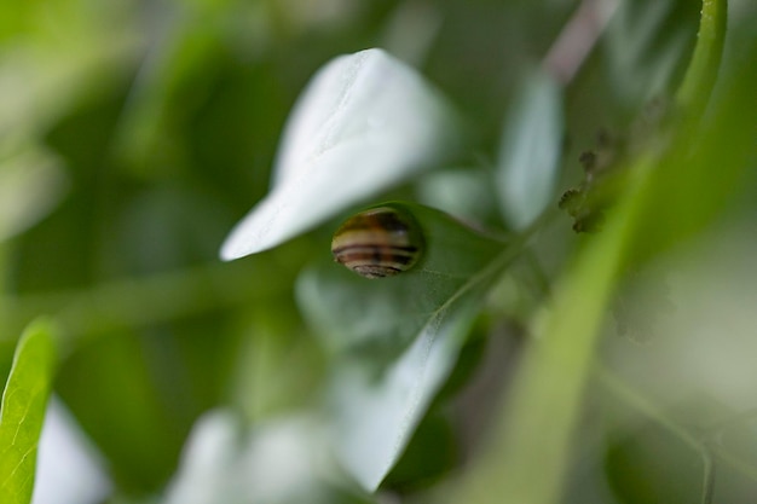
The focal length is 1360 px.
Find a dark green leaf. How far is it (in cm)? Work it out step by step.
Position in the image: (397, 337)
Endpoints: (341, 461), (452, 219)
Size in the image = √((452 − 341)² + (461 − 219)²) = 266 px
Actual size ≈ 5.7 cm
Distance = focal length × actual size / size in the image = 1360 × 5.7 / 266 = 29.1 cm
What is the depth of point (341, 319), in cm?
31.7
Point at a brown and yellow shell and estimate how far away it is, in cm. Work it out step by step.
Position in the image: (379, 242)
Endpoints: (331, 247), (422, 238)
Size in the image = √((422 − 331)² + (247 − 238)²) = 91 px
Actual size ≈ 1.9 cm
Distance = focal length × actual size / size in the image = 1360 × 1.9 / 91 = 28.4 cm
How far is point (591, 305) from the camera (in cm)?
28.3
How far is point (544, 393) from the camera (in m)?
0.303
